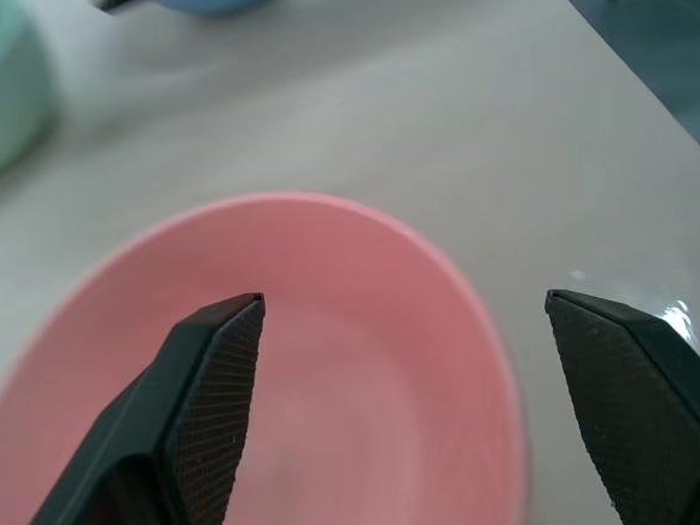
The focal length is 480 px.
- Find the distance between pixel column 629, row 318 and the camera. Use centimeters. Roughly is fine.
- 7 cm.
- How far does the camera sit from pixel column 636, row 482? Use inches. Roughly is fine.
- 3 in.
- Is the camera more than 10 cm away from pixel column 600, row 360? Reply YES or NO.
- NO.
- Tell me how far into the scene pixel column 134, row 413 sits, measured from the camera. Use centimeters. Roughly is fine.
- 6 cm.
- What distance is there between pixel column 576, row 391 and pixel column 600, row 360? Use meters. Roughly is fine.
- 0.01 m.
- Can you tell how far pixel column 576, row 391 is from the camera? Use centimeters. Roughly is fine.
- 9 cm.
